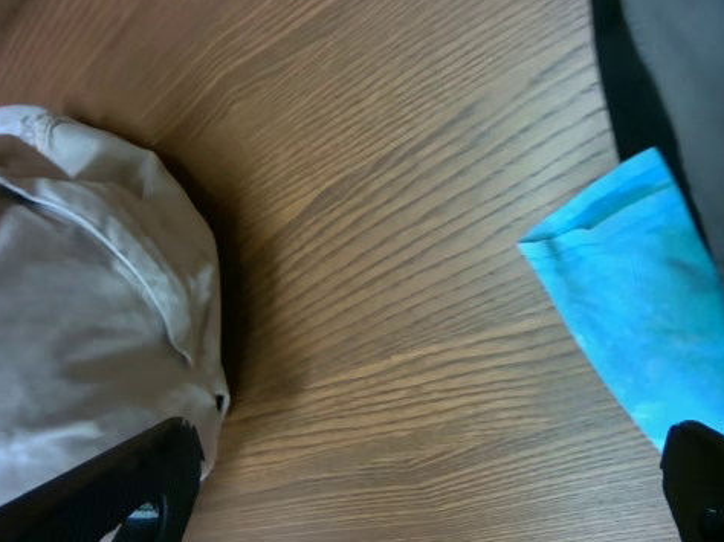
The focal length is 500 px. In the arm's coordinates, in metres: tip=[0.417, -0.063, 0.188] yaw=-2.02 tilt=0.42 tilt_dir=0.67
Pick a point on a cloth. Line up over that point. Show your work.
Cloth: at (84, 313)
Going straight down, the gripper lands at: (565, 252)
Error right in the picture ≈ -0.233 m
Error up in the picture ≈ -0.033 m
Picture right, in the arm's axes = (cos(yaw), sin(yaw)) = (cos(-2.02), sin(-2.02)) = (-0.434, -0.901)
Picture up, in the arm's axes = (-sin(yaw), cos(yaw)) = (0.901, -0.434)
Move = error right × picture right + error up × picture up = -0.233 × (-0.434, -0.901) + (-0.033) × (0.901, -0.434) = (0.071, 0.224) m
Goal = tip + move = (0.417, -0.063) + (0.071, 0.224) = (0.488, 0.161) m
Distance to move = √(0.071² + 0.224²) = 0.235 m
Lined up before moving (within 0.02 m)? 0.235 ≥ 0.02, so no
